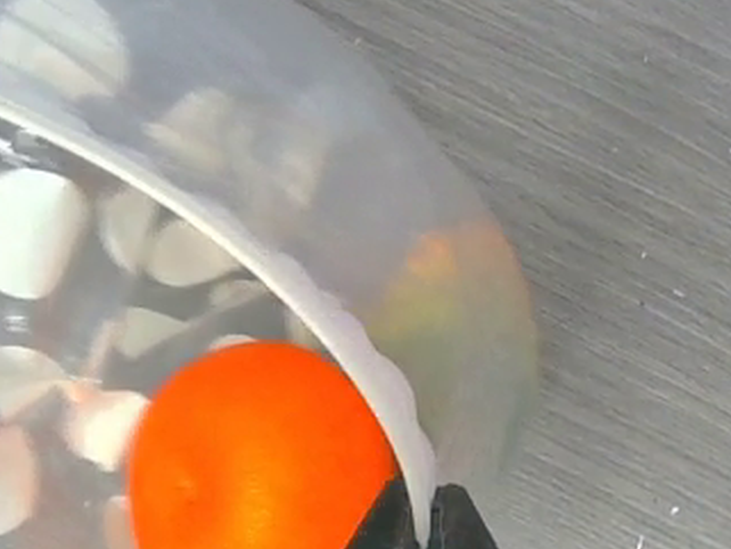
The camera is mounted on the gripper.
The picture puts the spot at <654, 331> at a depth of 368mm.
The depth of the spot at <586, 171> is 379mm.
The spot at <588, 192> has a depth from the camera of 378mm.
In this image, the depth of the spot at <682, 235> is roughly 372mm.
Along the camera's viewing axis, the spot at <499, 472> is 365mm out.
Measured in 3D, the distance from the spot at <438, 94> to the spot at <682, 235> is 119mm.
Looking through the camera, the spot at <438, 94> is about 390mm away.
